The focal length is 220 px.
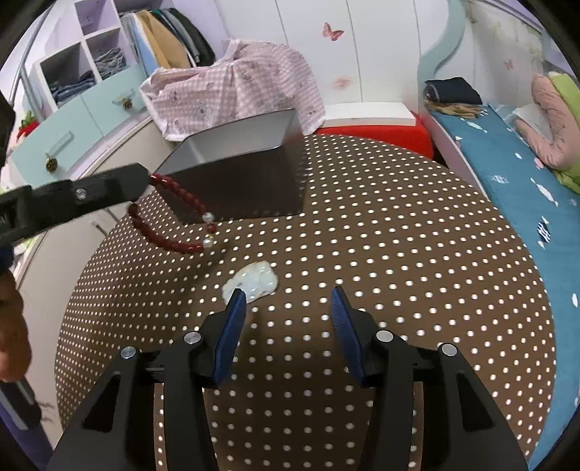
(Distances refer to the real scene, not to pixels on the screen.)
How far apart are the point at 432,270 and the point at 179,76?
1.13 m

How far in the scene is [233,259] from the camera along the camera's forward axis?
7.37 inches

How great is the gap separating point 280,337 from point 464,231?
166 mm

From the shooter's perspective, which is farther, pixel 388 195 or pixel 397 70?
pixel 397 70

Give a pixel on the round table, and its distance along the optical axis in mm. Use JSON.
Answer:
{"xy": [399, 272], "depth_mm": 140}

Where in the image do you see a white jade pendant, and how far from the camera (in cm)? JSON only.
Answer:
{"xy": [252, 281], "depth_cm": 15.8}

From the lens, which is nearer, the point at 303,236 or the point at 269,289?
the point at 269,289

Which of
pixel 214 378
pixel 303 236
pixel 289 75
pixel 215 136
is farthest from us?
pixel 289 75

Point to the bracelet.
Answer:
(174,217)

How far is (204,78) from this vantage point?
59.4 centimetres

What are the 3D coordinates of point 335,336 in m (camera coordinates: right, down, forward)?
(0.030, 0.058, 0.126)

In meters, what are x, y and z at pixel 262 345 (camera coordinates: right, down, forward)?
(-0.015, 0.067, 0.133)

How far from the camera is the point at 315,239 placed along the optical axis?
0.583ft

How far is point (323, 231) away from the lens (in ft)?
0.59

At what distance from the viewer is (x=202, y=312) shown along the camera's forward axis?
15.9cm

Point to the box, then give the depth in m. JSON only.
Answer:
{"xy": [236, 181], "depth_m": 0.178}

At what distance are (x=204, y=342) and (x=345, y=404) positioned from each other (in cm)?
8.6

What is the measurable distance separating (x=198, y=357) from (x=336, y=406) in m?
0.08

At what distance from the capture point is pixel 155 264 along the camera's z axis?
0.21 metres

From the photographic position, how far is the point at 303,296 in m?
0.15

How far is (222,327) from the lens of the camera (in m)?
0.08
